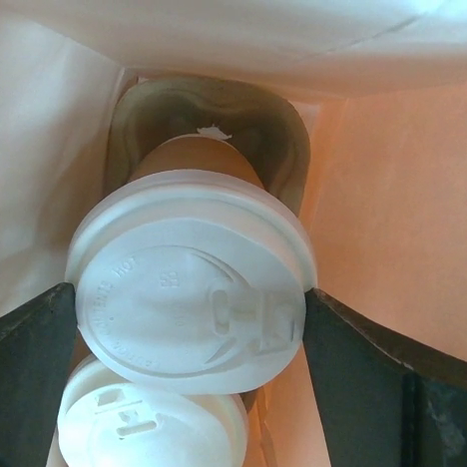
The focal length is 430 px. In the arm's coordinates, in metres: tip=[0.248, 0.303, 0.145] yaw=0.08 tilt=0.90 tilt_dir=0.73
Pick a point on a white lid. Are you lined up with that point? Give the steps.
White lid: at (191, 266)
Spot straight below the gripper: (187, 297)
Gap right in the image: about -0.008 m
Gap up in the image: about 0.018 m
Image right, in the arm's axes = (cos(yaw), sin(yaw)) = (cos(0.08), sin(0.08)) = (0.997, 0.080)
Image up, in the arm's axes = (-sin(yaw), cos(yaw)) = (-0.080, 0.997)
Move = gap right * image right + gap up * image up = -0.008 * (0.997, 0.080) + 0.018 * (-0.080, 0.997) = (-0.009, 0.017) m
New position = tip + move = (0.248, 0.303) + (-0.009, 0.017) = (0.239, 0.320) m
Distance to move = sqrt((-0.009)^2 + 0.017^2) = 0.019 m
Lined up (within 0.02 m)? 0.019 < 0.02, so yes
